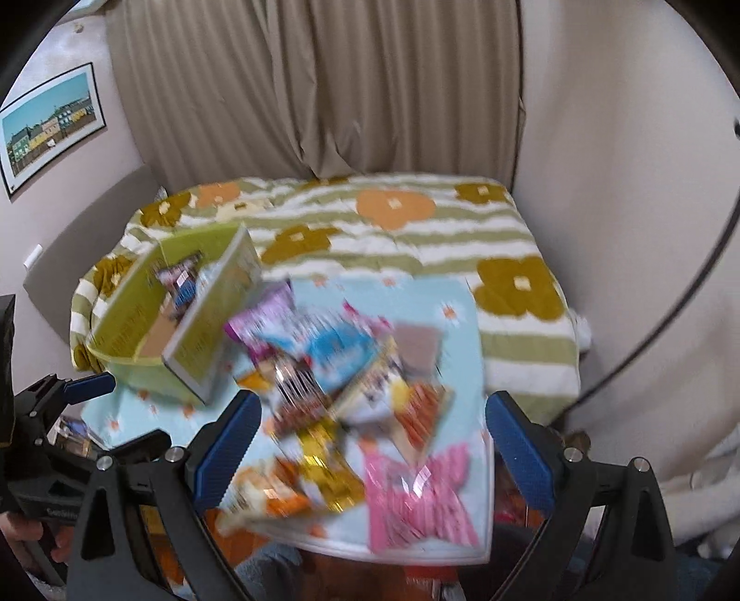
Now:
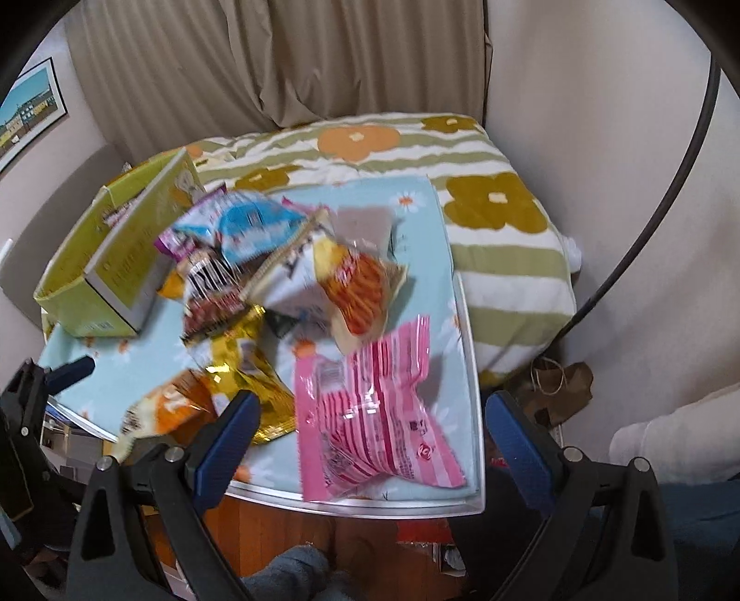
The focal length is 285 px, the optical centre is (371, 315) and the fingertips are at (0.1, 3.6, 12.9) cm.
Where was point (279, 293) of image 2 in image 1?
[361, 415]
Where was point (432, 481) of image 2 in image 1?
[459, 542]
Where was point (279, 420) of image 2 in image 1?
[352, 498]
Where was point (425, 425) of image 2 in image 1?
[458, 510]
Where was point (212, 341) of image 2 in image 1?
[300, 440]
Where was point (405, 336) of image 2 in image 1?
[451, 455]
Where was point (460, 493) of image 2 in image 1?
[475, 550]
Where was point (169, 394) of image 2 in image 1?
[275, 485]
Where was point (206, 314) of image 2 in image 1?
[294, 419]
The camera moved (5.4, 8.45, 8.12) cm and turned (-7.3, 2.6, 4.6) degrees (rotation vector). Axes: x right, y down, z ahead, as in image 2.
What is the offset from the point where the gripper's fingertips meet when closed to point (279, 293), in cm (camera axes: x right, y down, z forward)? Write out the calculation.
Same point in image 1: (361, 415)
Lens distortion: too large to triangulate
Depth ≈ 20.9 cm
Right of the camera ≈ -7.0 cm
Down from the camera ≈ -1.6 cm
From the fingertips = (right, down, depth) - fingertips = (-7.0, -1.6, 20.9) - (0.1, 3.6, 12.9) = (-7.1, -5.2, 8.0) cm
Is that point where the fingertips would close? no
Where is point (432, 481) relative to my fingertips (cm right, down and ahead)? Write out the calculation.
Same point in image 1: (459, 542)
Lens distortion: too large to triangulate
Depth ≈ 14.2 cm
Right of the camera ≈ 3.6 cm
Down from the camera ≈ 9.7 cm
From the fingertips = (right, down, depth) - fingertips = (3.6, 9.7, 14.2) - (0.1, 3.6, 12.9) = (3.5, 6.1, 1.3) cm
Is that point where the fingertips would close? no
